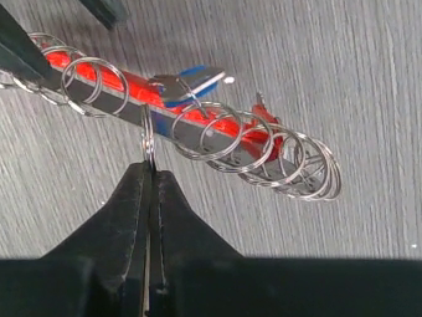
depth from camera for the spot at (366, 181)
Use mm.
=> 303 mm
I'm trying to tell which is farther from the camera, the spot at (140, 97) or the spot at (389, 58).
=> The spot at (389, 58)
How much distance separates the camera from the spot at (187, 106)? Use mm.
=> 147 mm
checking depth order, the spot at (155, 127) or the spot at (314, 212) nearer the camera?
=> The spot at (155, 127)
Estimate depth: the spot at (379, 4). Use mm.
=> 258 mm
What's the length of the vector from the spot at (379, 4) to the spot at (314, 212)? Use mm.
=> 124 mm
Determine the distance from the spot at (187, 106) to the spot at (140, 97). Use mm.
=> 15 mm
